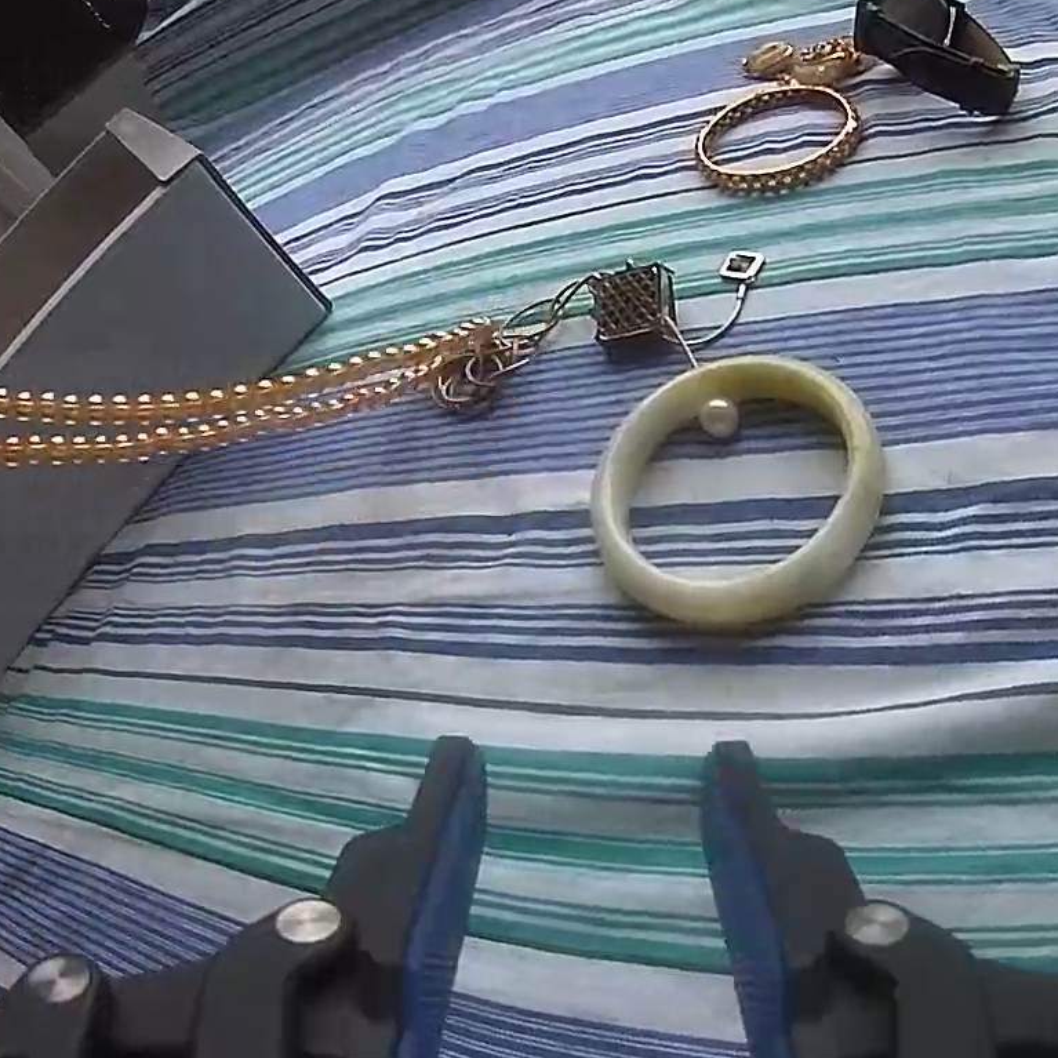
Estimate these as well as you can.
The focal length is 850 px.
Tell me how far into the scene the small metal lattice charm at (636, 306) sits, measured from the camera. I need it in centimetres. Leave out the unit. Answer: 26.8
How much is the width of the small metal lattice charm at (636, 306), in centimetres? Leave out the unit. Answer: 2.8
